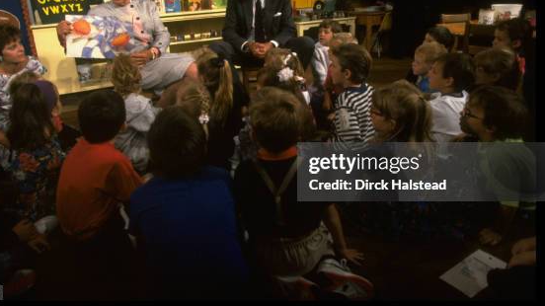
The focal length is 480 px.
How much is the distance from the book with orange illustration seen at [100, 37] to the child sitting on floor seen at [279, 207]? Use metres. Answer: Approx. 1.5m
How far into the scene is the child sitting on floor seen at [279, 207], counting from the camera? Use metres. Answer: Approx. 1.4m
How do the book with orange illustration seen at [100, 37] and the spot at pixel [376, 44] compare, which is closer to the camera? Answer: The book with orange illustration seen at [100, 37]
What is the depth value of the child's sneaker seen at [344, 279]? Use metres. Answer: Approx. 1.5m
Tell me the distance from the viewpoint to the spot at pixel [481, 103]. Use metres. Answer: Approx. 1.7m
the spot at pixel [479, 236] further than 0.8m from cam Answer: Yes
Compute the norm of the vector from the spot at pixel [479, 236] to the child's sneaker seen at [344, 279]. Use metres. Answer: Approx. 0.6m
